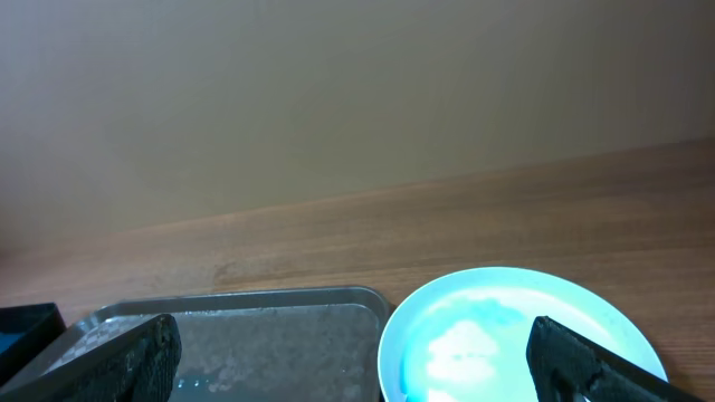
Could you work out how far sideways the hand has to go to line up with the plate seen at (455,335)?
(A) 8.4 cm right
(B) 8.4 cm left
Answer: (A) 8.4 cm right
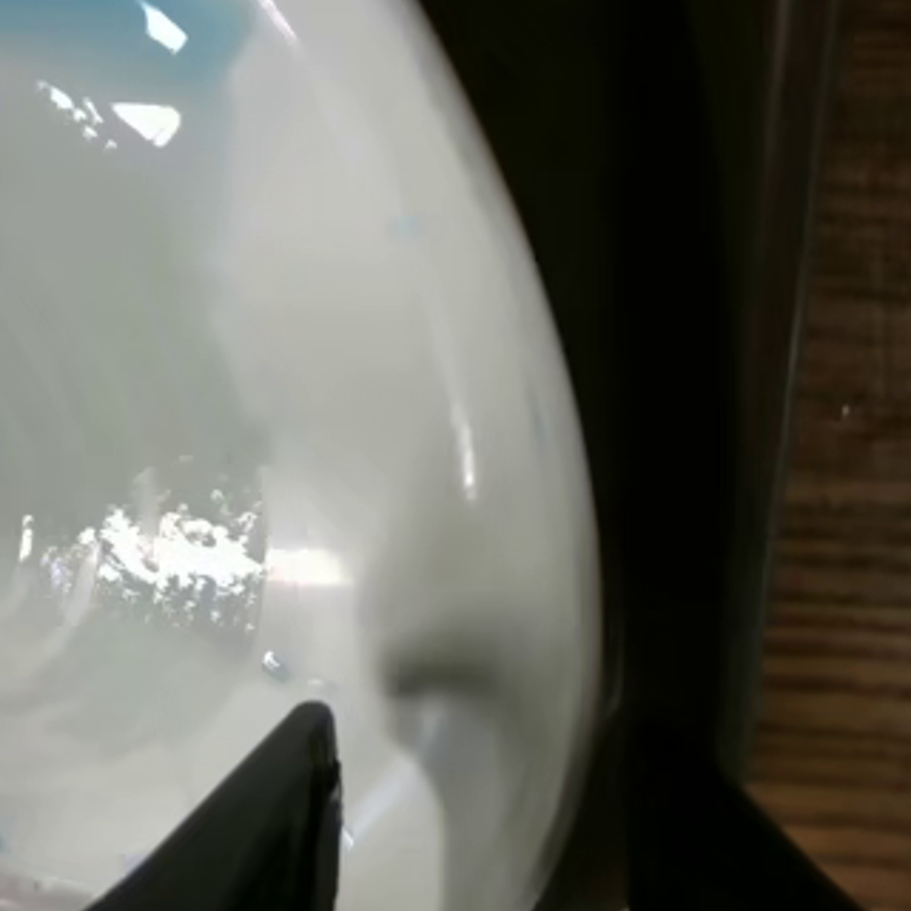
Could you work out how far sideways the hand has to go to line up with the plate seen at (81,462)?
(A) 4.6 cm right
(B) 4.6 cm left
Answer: (B) 4.6 cm left
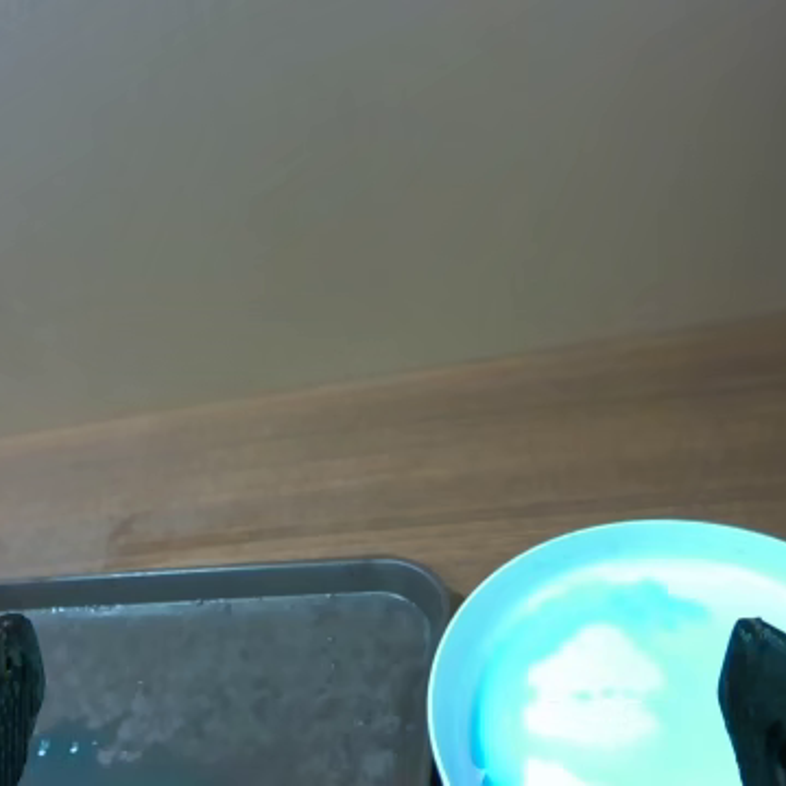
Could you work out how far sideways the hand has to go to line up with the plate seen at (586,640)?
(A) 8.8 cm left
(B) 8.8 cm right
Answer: (B) 8.8 cm right
